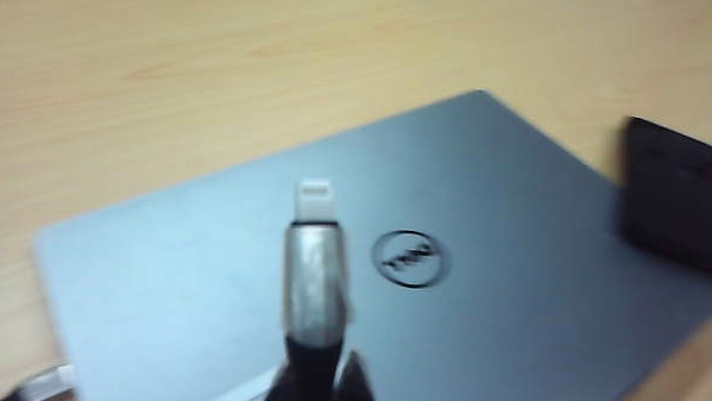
Q: Report the depth value at the Dell laptop near [378, 273].
A: About 28.5 centimetres
Q: Figure out whether the phone near [681, 195] lies left or right of the hand.
A: Right
Q: how much to nudge the hand left or right for the Dell laptop near [378, 273]
A: Right by 0.9 centimetres
Q: What's the forward offset of the phone near [681, 195] from the fingertips along the tool axis?
A: About 23.9 centimetres
